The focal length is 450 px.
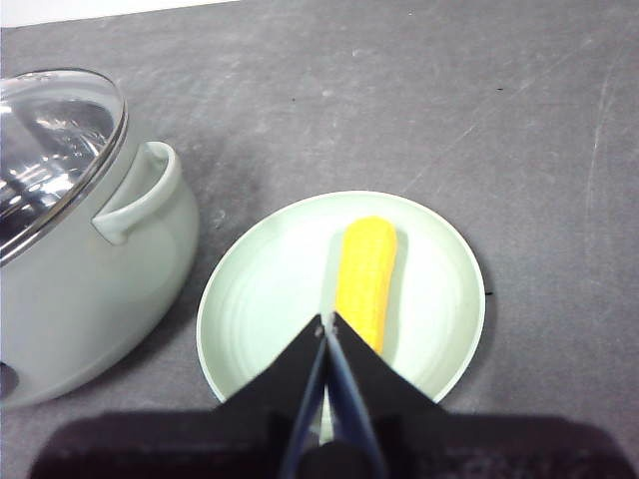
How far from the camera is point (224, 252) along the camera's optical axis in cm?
39.6

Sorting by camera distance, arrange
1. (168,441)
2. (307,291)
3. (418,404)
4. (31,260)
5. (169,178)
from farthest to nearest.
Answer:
(307,291) → (169,178) → (31,260) → (418,404) → (168,441)

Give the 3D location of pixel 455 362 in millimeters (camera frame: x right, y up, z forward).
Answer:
(77, -75, 270)

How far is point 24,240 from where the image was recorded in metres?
0.24

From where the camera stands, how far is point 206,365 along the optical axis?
0.983 feet

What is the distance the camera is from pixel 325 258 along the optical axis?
0.36 m

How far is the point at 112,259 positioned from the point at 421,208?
0.22 meters

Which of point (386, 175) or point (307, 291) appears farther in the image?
point (386, 175)

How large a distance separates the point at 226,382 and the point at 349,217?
160 mm

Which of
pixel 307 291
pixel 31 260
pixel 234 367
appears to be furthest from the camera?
pixel 307 291

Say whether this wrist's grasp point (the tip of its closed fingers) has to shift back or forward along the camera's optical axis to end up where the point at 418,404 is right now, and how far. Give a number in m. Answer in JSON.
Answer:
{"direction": "back", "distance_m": 0.051}

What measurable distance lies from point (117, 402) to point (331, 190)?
0.24 metres

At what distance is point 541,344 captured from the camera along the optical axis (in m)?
0.29

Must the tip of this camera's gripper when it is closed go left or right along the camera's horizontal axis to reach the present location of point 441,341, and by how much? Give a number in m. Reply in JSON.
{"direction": "right", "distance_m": 0.075}

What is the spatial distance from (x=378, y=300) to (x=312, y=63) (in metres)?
0.39

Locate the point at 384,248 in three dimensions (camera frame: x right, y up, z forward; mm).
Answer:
(40, -8, 316)

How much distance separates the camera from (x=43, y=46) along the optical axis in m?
0.81

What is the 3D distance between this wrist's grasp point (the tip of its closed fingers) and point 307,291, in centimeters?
21.3

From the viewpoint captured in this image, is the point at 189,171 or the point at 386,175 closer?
the point at 386,175

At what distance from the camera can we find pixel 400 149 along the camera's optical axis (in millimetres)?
432

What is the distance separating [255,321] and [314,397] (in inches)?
9.57

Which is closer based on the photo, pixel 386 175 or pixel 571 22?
pixel 386 175

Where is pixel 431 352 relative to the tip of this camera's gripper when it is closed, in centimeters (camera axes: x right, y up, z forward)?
(6.8, -4.9, 16.0)

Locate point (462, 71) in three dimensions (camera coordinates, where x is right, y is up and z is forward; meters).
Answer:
(0.146, 0.181, 0.488)

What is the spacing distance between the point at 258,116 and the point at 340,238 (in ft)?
0.74

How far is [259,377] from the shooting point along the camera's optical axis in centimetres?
9.2

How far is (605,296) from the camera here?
0.974 feet
